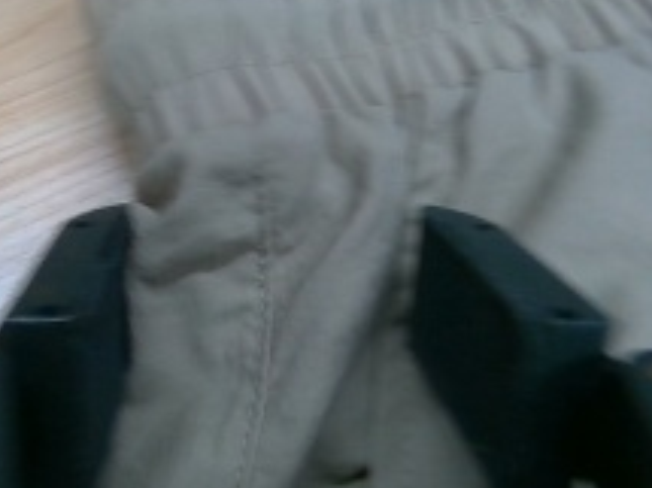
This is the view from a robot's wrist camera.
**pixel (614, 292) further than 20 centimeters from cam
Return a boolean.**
false

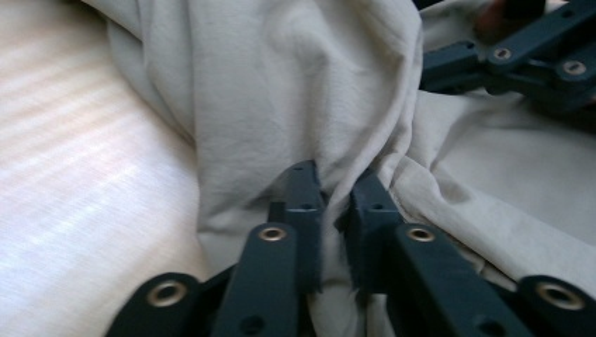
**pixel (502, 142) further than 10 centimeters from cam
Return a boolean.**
true

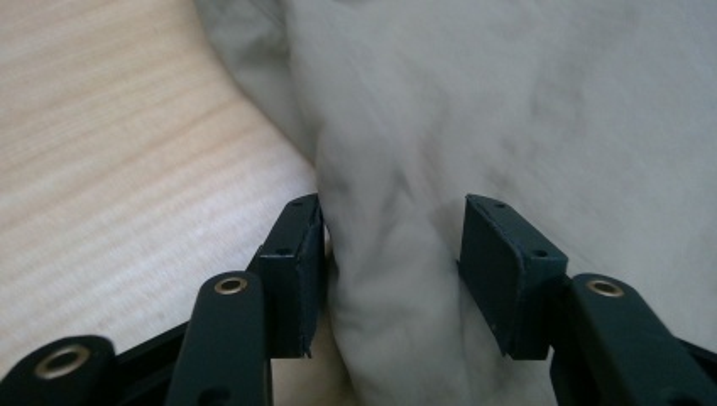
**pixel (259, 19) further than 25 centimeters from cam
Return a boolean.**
false

